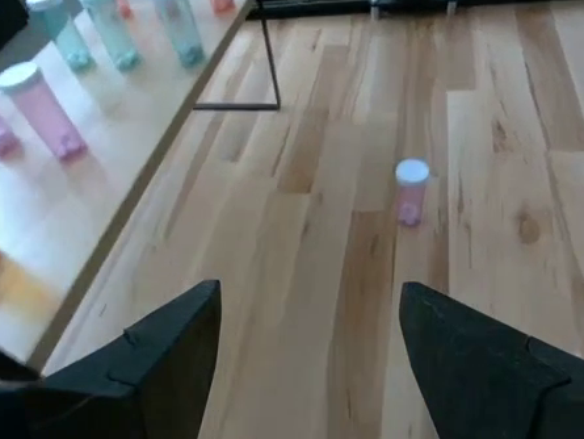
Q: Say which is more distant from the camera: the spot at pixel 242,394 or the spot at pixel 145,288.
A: the spot at pixel 145,288
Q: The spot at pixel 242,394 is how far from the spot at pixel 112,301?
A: 16.1 cm
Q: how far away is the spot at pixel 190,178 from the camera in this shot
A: 48.7 cm
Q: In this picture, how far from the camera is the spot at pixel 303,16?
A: 69.4 cm
